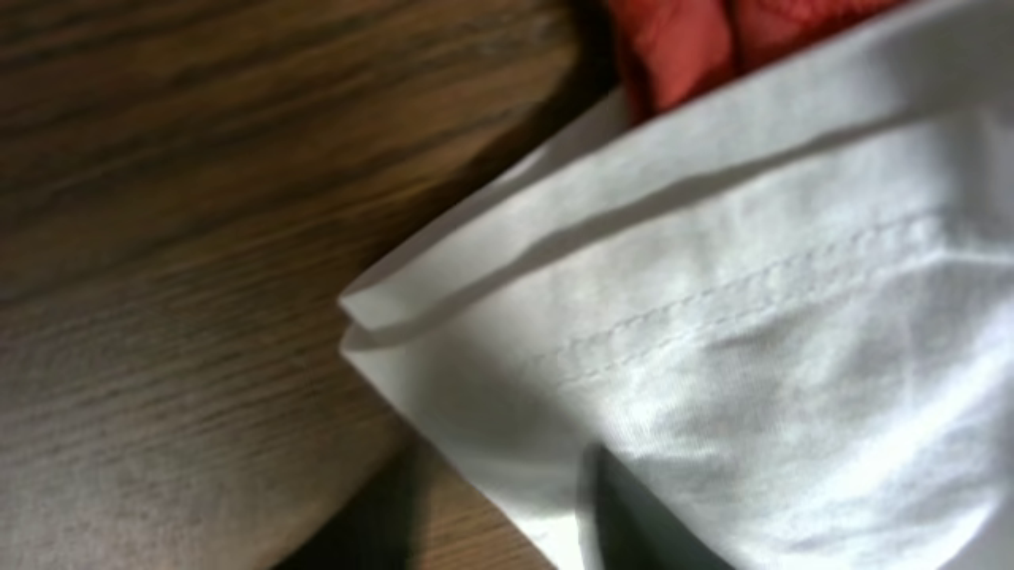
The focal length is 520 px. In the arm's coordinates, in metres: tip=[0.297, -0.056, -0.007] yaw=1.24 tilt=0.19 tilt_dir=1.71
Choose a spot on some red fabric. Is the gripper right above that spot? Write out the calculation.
Red fabric: pixel (691, 41)
Where the gripper would land: (500, 468)
Error right in the picture ~ 0.028 m
Error up in the picture ~ 0.072 m
Picture right, in the arm's axes = (cos(yaw), sin(yaw)) = (cos(1.24), sin(1.24)) = (0.325, 0.946)
Picture up, in the arm's axes = (-sin(yaw), cos(yaw)) = (-0.946, 0.325)
Move = error right * picture right + error up * picture up = 0.028 * (0.325, 0.946) + 0.072 * (-0.946, 0.325) = (-0.059, 0.050) m
New position = tip + move = (0.297, -0.056) + (-0.059, 0.050) = (0.238, -0.006) m
Distance to move = sqrt((-0.059)**2 + 0.050**2) = 0.077 m
Lined up (within 0.02 m)? 0.077 >= 0.02, so no
